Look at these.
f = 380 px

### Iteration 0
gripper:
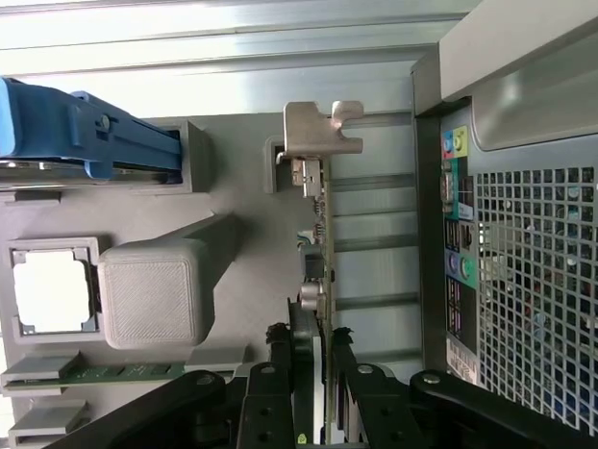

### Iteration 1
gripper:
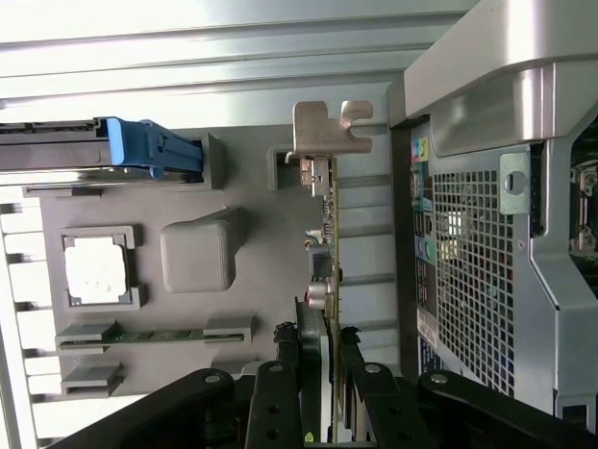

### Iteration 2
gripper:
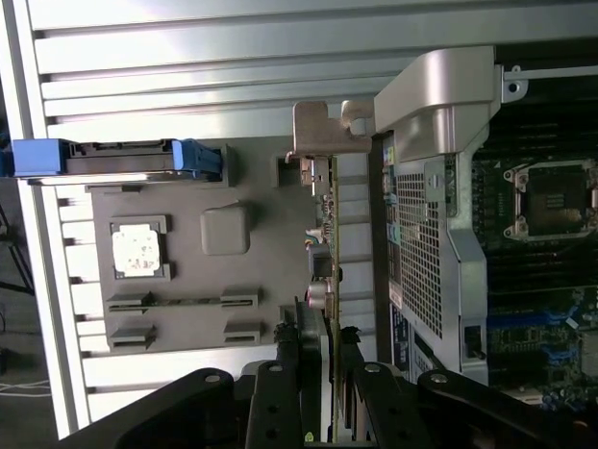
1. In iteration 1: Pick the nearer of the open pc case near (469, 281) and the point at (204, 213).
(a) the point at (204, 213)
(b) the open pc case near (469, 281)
(b)

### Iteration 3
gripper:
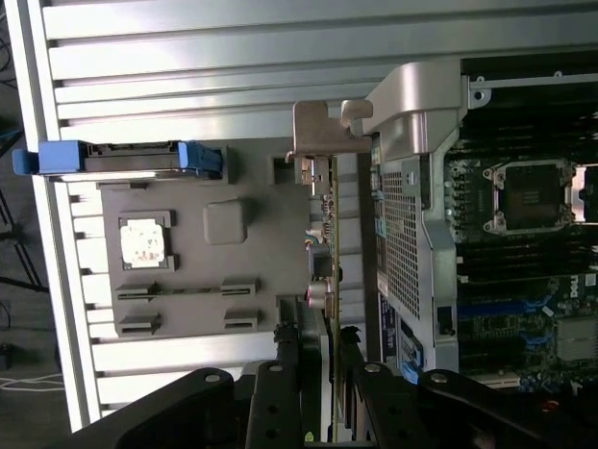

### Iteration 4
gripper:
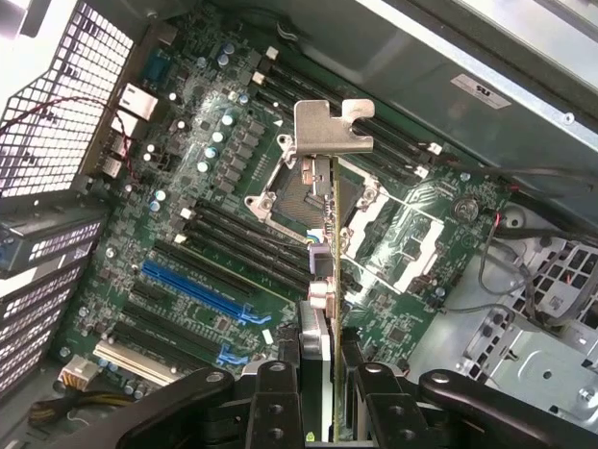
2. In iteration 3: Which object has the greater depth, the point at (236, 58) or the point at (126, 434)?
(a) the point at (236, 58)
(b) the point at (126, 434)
(a)
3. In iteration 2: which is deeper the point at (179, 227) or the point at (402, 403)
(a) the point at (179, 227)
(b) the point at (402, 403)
(a)
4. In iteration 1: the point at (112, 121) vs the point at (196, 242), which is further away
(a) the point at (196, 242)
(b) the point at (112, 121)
(a)
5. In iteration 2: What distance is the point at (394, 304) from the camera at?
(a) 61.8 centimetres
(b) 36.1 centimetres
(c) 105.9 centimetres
(b)
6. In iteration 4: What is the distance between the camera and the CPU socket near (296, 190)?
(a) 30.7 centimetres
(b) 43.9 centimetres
(a)
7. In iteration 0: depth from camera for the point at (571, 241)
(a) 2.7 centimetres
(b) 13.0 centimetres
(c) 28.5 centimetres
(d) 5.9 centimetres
(b)
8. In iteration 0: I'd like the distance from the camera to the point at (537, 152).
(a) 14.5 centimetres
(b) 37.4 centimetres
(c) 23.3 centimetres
(a)
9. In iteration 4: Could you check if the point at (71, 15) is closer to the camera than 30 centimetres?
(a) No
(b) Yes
(b)
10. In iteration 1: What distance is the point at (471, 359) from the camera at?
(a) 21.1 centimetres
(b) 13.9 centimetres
(a)
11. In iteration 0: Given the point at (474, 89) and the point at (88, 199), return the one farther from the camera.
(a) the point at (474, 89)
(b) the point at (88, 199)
(b)
